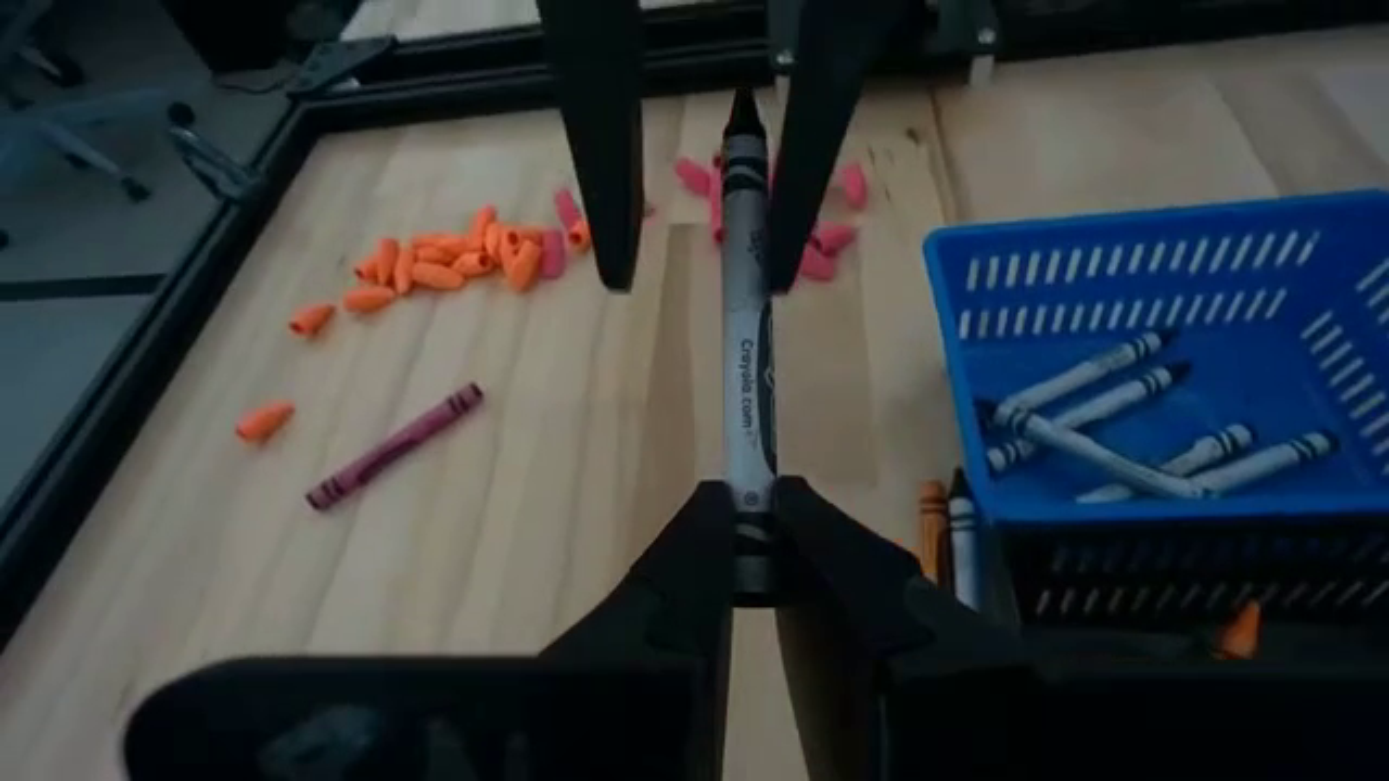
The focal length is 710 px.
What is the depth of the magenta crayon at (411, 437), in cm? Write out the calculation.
True span: about 8.1 cm
Edge pixels: (312, 504), (480, 391)
Span in pixels = sqrt((480 - 312)^2 + (504 - 391)^2) = 202 px
Depth = focal length * true span / span in pixels = 710 * 8.1 / 202 = 28.5 cm
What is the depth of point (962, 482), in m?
0.243
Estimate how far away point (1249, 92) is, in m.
0.347
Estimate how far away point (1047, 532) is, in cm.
18.5
